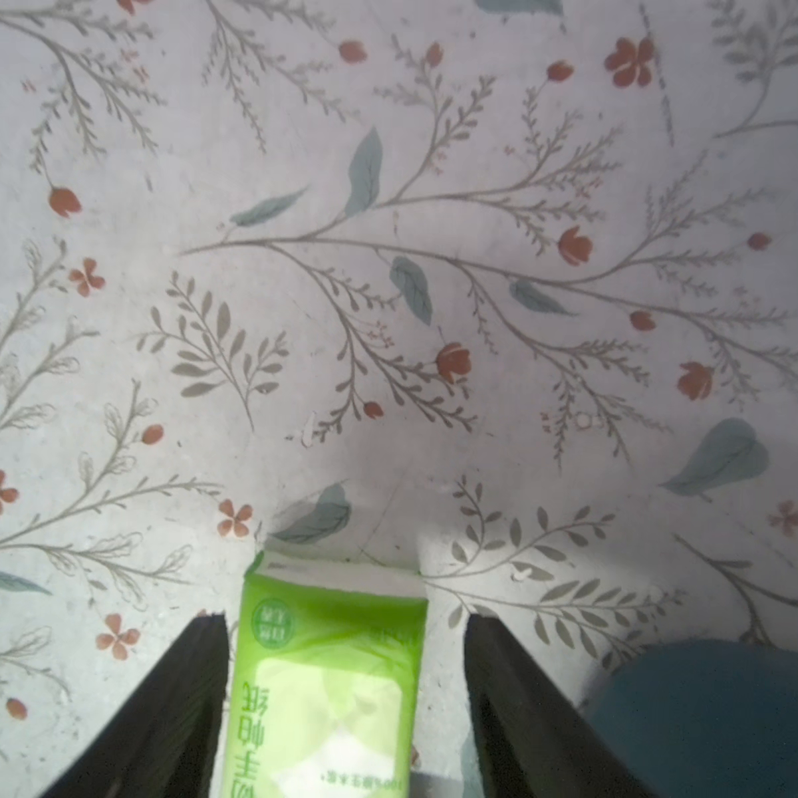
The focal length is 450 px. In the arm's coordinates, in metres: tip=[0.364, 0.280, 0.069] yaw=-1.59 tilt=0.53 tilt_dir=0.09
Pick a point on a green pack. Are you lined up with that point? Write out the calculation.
Green pack: pixel (330, 619)
Going straight down, the gripper lands at: (352, 599)
Gap right in the image ≈ -0.006 m
Gap up in the image ≈ -0.005 m
Image right, in the arm's axes = (cos(yaw), sin(yaw)) = (cos(-1.59), sin(-1.59)) = (-0.019, -1.000)
Image up, in the arm's axes = (-sin(yaw), cos(yaw)) = (1.000, -0.019)
Move = gap right × image right + gap up × image up = -0.006 × (-0.019, -1.000) + (-0.005) × (1.000, -0.019) = (-0.005, 0.006) m
Goal = tip + move = (0.364, 0.280) + (-0.005, 0.006) = (0.359, 0.286) m
Length of the move = √((-0.005)² + 0.006²) = 0.008 m
Lined up (within 0.02 m)? 0.008 < 0.02, so yes
